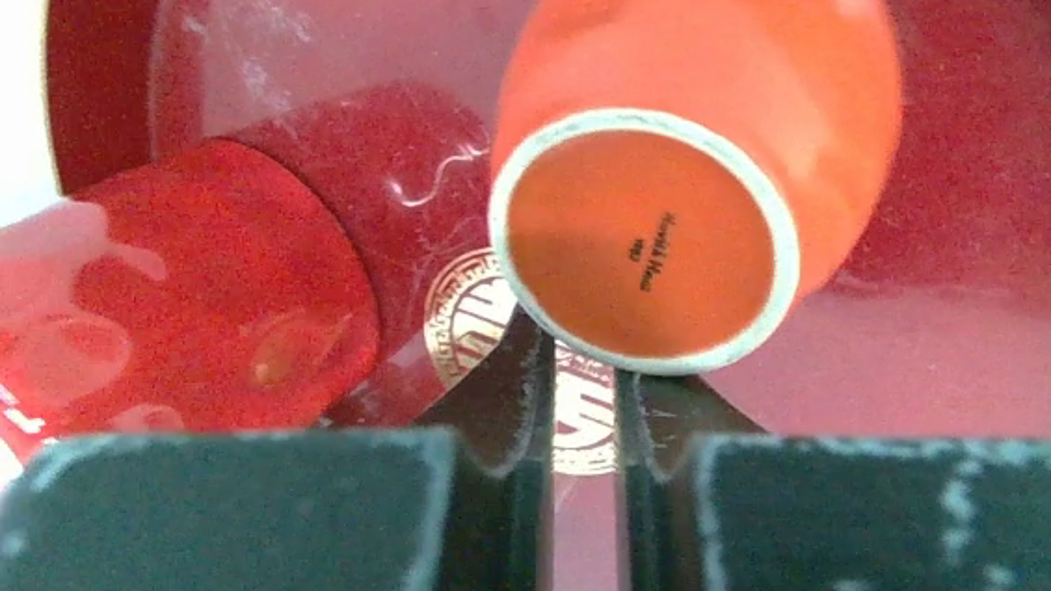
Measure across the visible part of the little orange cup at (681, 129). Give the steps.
Physical size ≈ 5.5 cm
Edges: (512, 61), (873, 206)
Size in the image = √((873 − 512)² + (206 − 61)²) = 389 px
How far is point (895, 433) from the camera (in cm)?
15.3
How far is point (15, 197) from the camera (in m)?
0.23
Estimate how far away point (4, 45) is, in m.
0.22
